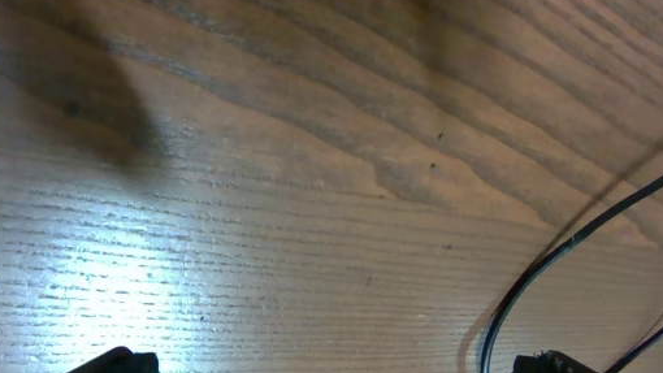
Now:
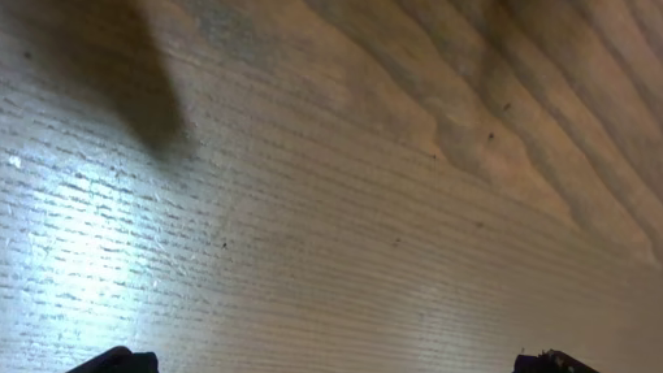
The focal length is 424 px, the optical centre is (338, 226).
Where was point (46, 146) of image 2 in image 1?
[18, 268]
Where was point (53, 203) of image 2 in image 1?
[36, 315]
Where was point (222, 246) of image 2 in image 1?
[200, 319]
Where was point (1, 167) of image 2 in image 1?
out of view
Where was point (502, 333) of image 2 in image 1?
[506, 342]
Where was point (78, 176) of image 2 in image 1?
[53, 287]
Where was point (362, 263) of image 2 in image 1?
[340, 306]
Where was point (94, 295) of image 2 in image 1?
out of view
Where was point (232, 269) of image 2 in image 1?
[215, 338]
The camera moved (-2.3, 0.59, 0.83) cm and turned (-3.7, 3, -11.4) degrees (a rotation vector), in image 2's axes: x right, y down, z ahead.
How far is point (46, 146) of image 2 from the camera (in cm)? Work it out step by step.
Match in image 1: (18, 268)
Lens distortion: small
Corrected for the turn = (18, 268) rotated by (3.7, -3, 11.4) degrees = (-18, 173)
Disparity in x = -18 - 46 = -64 px
Pixels from centre = -18 - 338 = -356 px
Depth = (focal length * move right - pixels from centre * move ahead) / disparity = (424 * (-2.3) - (-356) * 0.83) / (-64) = (-975.2 - (-295.48)) / (-64) = -679.72 / (-64) = 10.6 cm
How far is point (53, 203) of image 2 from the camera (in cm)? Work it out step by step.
Match in image 1: (36, 315)
Lens distortion: small
Corrected for the turn = (36, 315) rotated by (3.7, -3, 11.4) degrees = (-6, 225)
Disparity in x = -6 - 53 = -59 px
Pixels from centre = -6 - 338 = -344 px
Depth = (focal length * move right - pixels from centre * move ahead) / disparity = (424 * (-2.3) - (-344) * 0.83) / (-59) = (-975.2 - (-285.52)) / (-59) = -689.68 / (-59) = 11.7 cm
